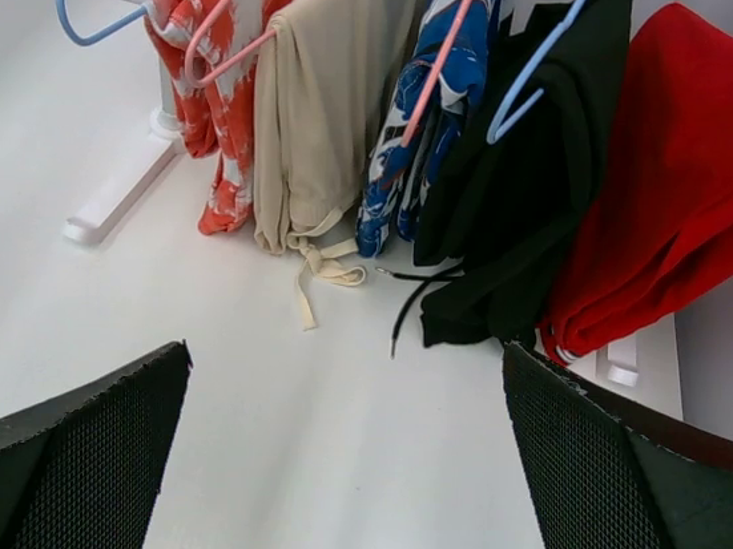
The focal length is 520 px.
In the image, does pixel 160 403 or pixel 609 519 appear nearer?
pixel 609 519

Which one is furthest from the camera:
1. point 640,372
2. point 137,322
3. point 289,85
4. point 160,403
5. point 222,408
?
point 640,372

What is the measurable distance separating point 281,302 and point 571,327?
0.272 metres

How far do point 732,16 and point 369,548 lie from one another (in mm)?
656

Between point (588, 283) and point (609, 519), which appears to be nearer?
point (609, 519)

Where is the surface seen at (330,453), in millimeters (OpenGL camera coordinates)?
(-31, -155, -446)

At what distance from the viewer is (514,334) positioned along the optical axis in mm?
481

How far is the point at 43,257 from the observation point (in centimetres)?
51.0

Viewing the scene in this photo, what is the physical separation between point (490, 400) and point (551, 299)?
110mm

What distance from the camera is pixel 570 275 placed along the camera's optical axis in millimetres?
464

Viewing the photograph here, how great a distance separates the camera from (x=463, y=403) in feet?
1.601

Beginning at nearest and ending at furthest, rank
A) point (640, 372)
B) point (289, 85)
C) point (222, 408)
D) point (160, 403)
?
point (160, 403), point (289, 85), point (222, 408), point (640, 372)

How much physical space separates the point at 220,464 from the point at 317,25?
0.346 m

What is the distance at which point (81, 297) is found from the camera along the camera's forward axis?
0.493 metres

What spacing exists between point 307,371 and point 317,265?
113mm

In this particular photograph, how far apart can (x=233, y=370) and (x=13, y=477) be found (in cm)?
41.3

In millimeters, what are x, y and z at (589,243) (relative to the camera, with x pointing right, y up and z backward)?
(191, 26, -449)

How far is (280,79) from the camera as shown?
355mm

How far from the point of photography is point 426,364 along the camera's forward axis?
504mm

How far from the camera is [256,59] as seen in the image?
379 millimetres

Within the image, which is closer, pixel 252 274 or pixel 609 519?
pixel 609 519

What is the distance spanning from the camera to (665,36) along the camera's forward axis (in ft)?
1.492

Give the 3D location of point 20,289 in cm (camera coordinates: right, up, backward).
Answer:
(-33.2, -1.4, -48.8)
